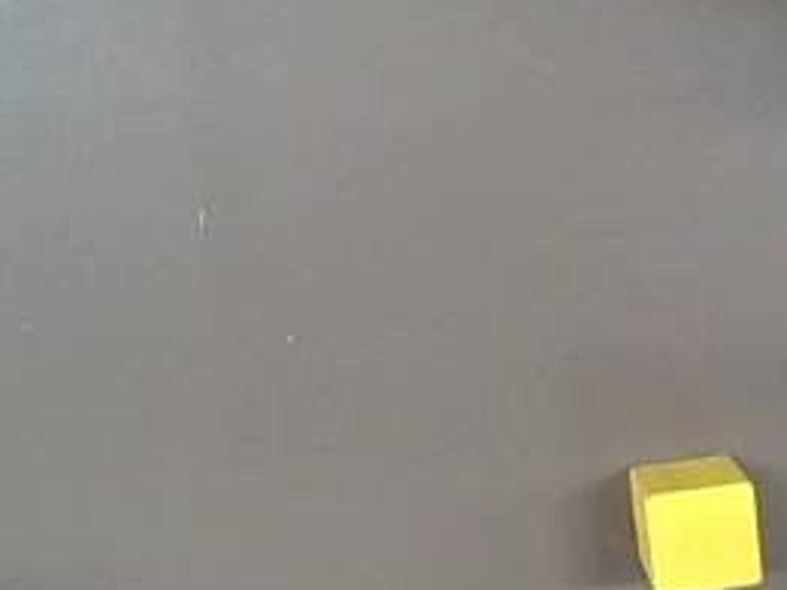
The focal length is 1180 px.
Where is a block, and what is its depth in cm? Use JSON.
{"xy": [694, 503], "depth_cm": 52.3}
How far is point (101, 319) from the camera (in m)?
0.550
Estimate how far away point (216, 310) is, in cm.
55.0
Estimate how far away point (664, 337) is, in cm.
55.7
